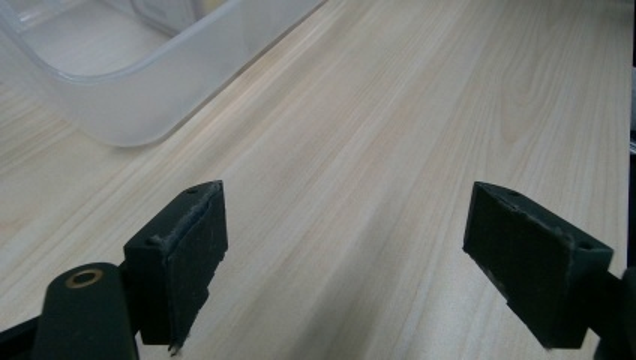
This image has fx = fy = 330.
Estimate how far from the lens the point at [426, 32] is. Use cm. A rough figure will do. Answer: 25
Estimate how far from the lens the point at [480, 309] is. Use cm. A rough figure will do. Answer: 14
Estimate how far from the lens the point at [486, 104] is. Use cm. A rough figure will do. Answer: 21
